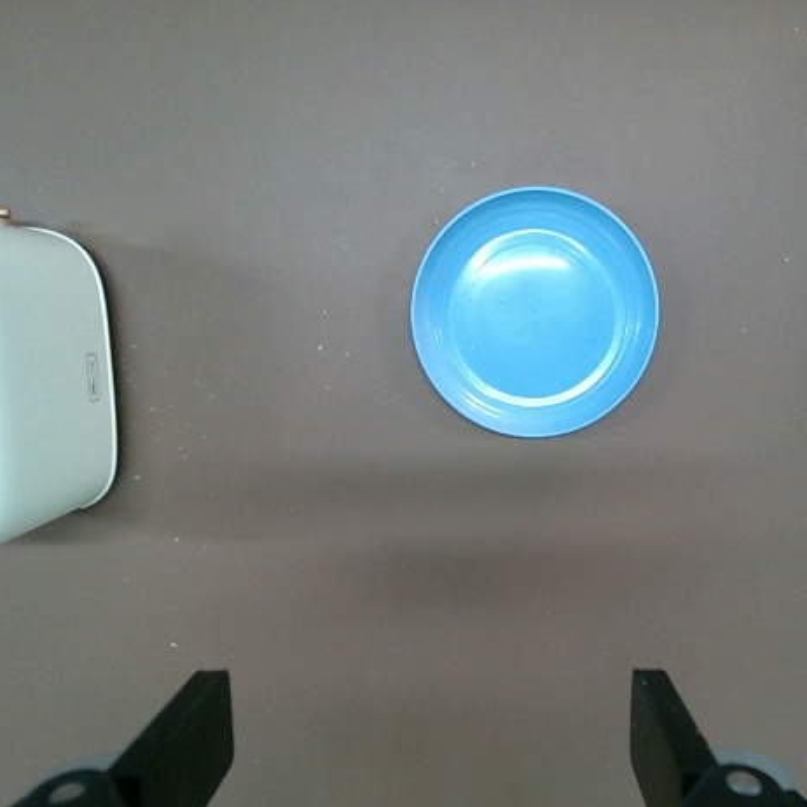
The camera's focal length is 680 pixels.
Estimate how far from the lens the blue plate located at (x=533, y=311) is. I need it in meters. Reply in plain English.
In camera coordinates, the blue plate located at (x=533, y=311) has a depth of 0.561m.
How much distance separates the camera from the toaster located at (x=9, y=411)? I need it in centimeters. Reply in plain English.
The toaster located at (x=9, y=411) lies at roughly 43.8cm from the camera.
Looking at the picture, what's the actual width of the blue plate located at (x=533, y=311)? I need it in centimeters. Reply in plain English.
Measured across, the blue plate located at (x=533, y=311) comes to 20.0cm.
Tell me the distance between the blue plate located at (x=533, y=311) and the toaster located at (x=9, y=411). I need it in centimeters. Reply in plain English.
In the real scene, the blue plate located at (x=533, y=311) and the toaster located at (x=9, y=411) are separated by 38.2cm, point to point.
